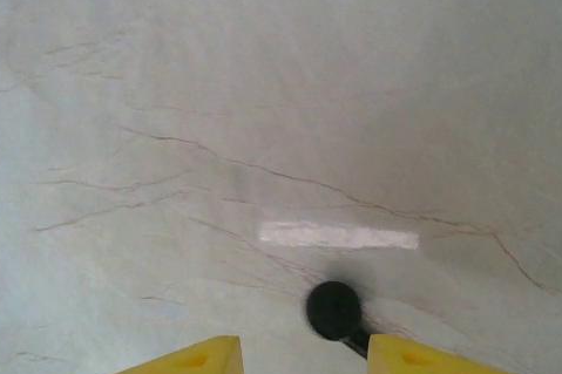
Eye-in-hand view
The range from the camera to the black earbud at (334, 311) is 12 centimeters.
